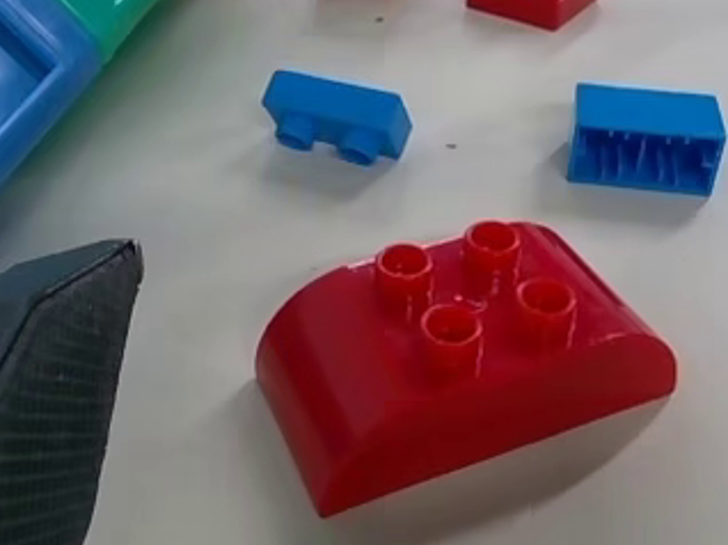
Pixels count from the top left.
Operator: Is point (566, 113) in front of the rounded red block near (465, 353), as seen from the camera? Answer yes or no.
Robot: no
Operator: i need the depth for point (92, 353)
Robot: 8.8 centimeters
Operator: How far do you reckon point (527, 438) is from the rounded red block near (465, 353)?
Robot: 2.4 centimeters
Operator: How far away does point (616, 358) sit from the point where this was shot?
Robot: 14.3 centimeters
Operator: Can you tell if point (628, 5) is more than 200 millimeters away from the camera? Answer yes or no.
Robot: yes
